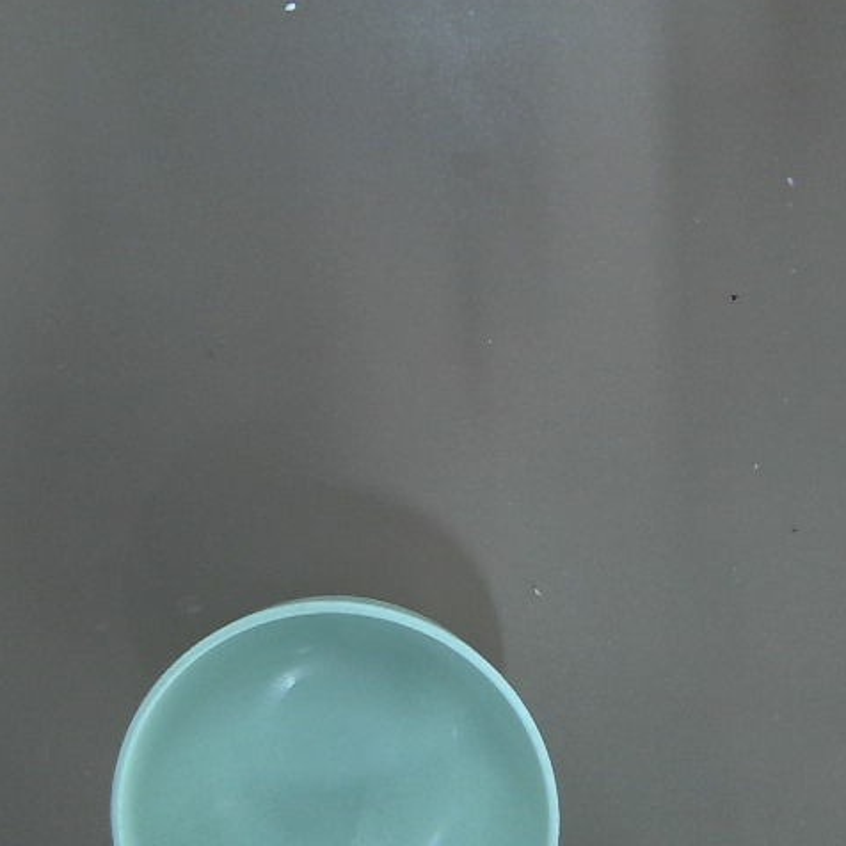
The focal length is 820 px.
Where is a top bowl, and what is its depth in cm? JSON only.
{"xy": [327, 720], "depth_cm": 29.7}
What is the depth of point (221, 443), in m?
0.294
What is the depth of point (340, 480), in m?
0.294
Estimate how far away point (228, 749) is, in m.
0.289
